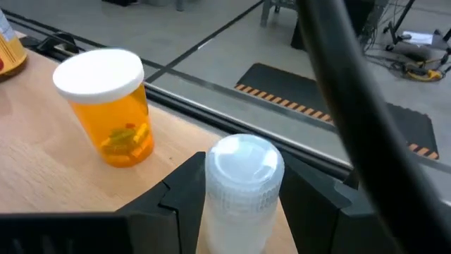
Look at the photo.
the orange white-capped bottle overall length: 0.077 m
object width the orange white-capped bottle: 0.044 m
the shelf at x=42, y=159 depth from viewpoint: 0.163 m
